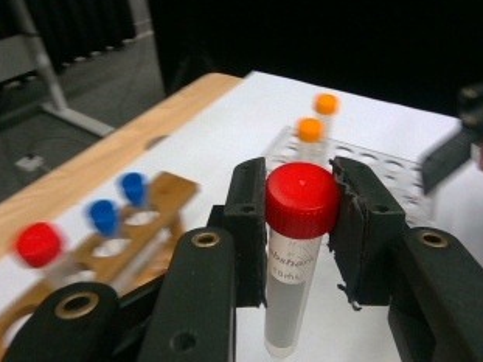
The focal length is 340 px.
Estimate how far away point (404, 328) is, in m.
0.07
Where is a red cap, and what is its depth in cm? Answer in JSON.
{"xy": [38, 243], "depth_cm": 15.9}
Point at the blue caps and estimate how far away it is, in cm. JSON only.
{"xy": [103, 218], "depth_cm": 18.7}
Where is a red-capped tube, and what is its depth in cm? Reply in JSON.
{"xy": [297, 244], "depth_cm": 9.1}
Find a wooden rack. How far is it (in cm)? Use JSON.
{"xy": [117, 238], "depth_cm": 21.3}
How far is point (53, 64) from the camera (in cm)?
195.0
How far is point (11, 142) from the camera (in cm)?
147.0
